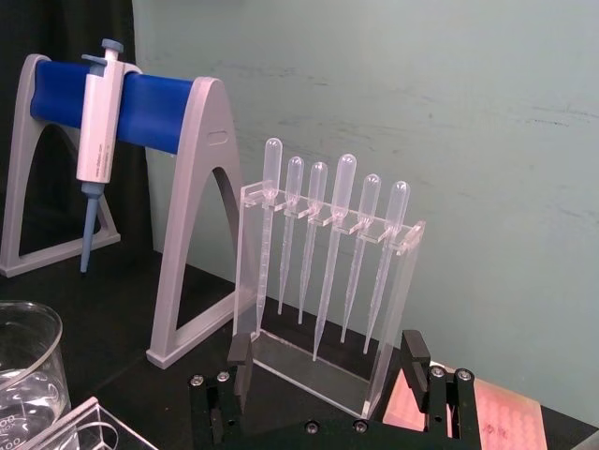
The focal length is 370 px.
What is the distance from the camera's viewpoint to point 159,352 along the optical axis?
0.367 metres

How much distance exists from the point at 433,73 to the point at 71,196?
796mm

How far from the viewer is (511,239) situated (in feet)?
1.962

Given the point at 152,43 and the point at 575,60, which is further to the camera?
the point at 152,43

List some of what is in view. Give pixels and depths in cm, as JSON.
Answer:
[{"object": "pipette stand", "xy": [264, 351], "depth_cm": 40.0}]

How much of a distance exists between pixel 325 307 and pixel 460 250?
0.395m

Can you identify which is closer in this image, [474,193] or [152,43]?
[474,193]

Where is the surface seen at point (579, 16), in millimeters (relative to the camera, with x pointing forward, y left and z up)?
(476, -365, 272)

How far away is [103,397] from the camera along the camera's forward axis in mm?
338

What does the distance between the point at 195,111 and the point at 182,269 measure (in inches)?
5.81

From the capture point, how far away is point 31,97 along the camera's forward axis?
43.7cm

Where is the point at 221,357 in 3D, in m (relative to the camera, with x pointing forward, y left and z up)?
(0.393, 0.083, -0.141)

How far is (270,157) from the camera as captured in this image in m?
0.318

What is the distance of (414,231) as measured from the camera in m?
0.282

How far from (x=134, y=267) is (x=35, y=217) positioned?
24.9 centimetres

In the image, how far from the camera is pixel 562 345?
616mm

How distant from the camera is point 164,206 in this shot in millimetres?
965

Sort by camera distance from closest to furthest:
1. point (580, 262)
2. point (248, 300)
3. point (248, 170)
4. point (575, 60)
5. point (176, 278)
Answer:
point (176, 278) → point (248, 300) → point (575, 60) → point (580, 262) → point (248, 170)
